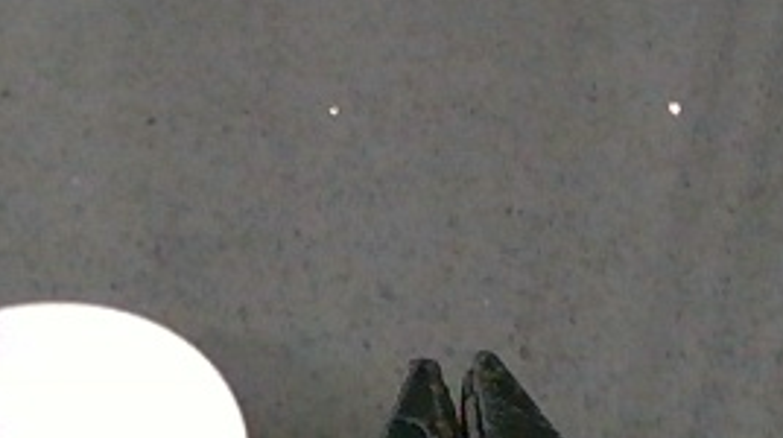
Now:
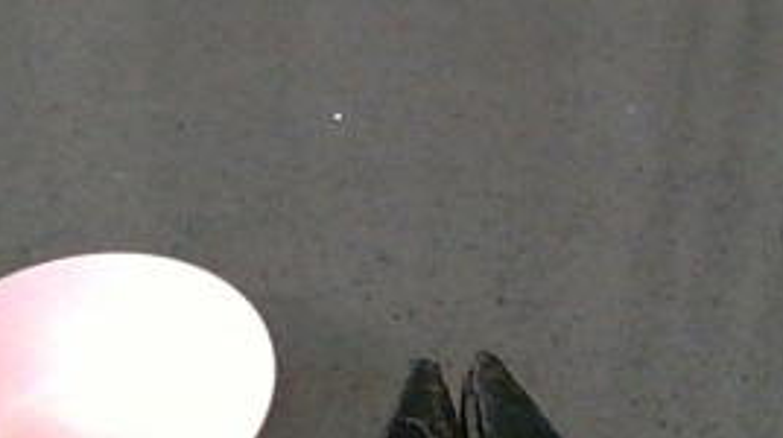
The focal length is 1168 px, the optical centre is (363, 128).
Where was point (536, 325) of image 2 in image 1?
[567, 386]
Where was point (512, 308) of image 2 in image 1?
[539, 362]
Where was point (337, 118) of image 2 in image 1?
[333, 113]
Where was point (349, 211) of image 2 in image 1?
[345, 232]
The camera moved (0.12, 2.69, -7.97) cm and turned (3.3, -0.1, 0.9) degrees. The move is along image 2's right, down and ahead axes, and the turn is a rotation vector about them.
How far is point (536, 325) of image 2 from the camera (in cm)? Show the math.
Match in image 1: (567, 386)
Lens distortion: small
With the camera's turn undone = (567, 386) rotated by (-3.3, 0.1, -0.9) degrees = (577, 454)
Shift in y = 454 - 325 = 129 px
Pixels from centre = 454 - 128 = 326 px
Depth = (focal length · move down - pixels from centre · move ahead) / shift = (1168 · 2.69 - 326 · (-7.97)) / 129 = (3141.92 - (-2598.22)) / 129 = 5740.14 / 129 = 44.5 cm
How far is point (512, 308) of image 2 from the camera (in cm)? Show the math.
Match in image 1: (539, 362)
Lens distortion: small
With the camera's turn undone = (539, 362) rotated by (-3.3, 0.1, -0.9) degrees = (548, 430)
Shift in y = 430 - 308 = 122 px
Pixels from centre = 430 - 128 = 302 px
Depth = (focal length · move down - pixels from centre · move ahead) / shift = (1168 · 2.69 - 302 · (-7.97)) / 122 = (3141.92 - (-2406.94)) / 122 = 5548.86 / 122 = 45.5 cm
